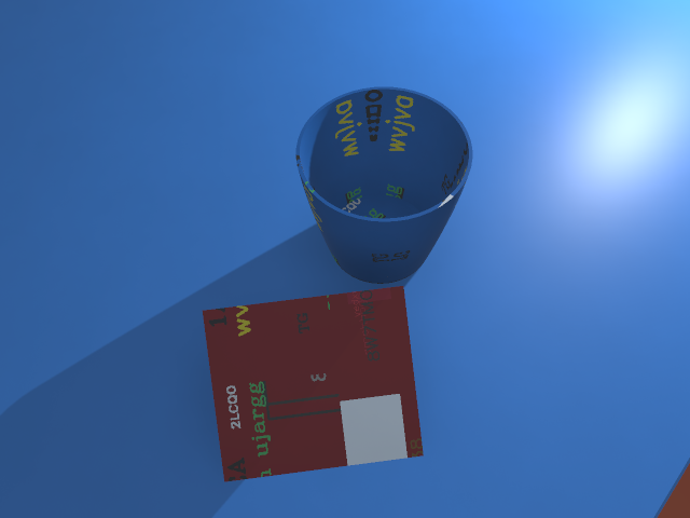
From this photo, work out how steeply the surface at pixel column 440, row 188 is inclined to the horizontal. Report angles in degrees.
Around 82 degrees
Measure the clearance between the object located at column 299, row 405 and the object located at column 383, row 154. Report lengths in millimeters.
Around 20 millimeters
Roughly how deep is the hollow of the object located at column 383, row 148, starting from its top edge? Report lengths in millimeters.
Around 89 millimeters
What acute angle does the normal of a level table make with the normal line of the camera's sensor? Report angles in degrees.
Around 30 degrees
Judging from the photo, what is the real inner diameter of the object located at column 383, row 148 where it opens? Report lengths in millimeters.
Around 94 millimeters
